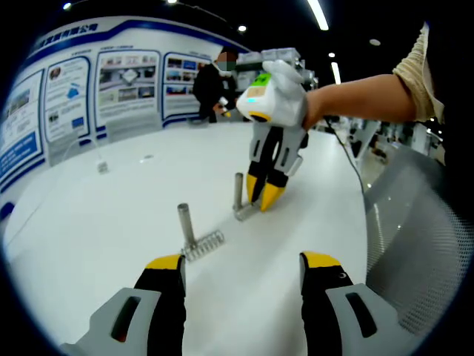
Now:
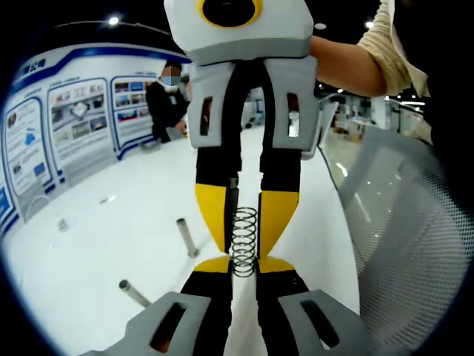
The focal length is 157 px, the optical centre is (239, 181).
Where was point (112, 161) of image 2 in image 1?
[155, 128]
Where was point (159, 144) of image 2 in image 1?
[207, 122]
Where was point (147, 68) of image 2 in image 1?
[202, 50]
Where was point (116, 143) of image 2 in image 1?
[161, 114]
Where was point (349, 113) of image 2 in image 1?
[390, 137]
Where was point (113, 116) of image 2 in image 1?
[162, 88]
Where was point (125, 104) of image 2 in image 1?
[176, 79]
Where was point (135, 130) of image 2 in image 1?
[182, 105]
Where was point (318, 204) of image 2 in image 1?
[345, 201]
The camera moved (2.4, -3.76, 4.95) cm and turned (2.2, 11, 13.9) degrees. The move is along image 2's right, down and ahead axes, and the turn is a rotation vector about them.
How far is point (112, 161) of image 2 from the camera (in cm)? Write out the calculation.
In image 1: (155, 128)
Lens distortion: too large to triangulate
Depth by eye ≈ 84.3 cm
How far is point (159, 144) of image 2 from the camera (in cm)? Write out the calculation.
In image 1: (207, 122)
Lens distortion: too large to triangulate
Depth by eye ≈ 97.7 cm
